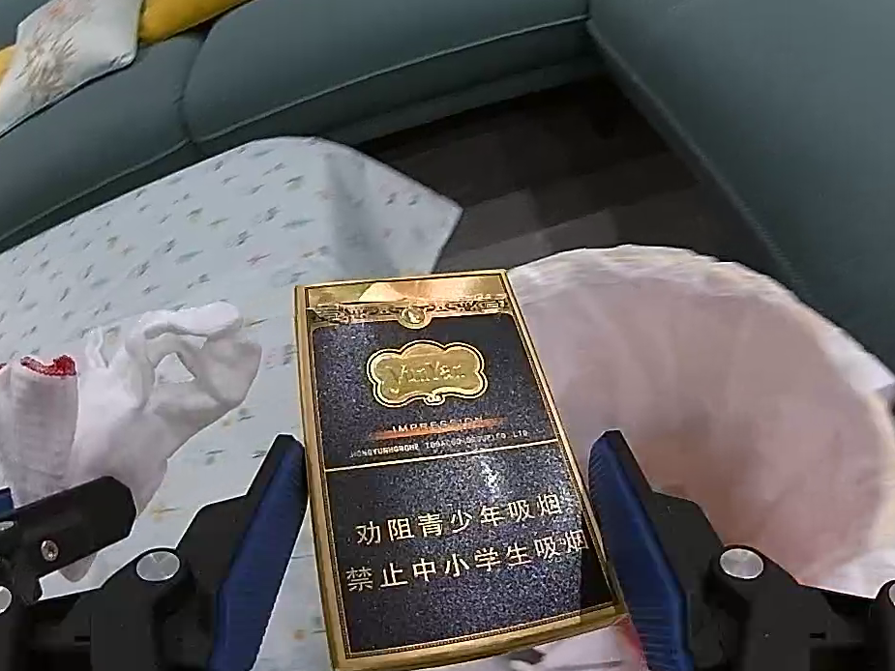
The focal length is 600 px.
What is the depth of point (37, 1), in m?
1.13
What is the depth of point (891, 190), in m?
0.40
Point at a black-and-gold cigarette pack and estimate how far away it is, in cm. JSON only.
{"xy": [454, 525], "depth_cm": 10.7}
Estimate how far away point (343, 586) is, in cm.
9.8
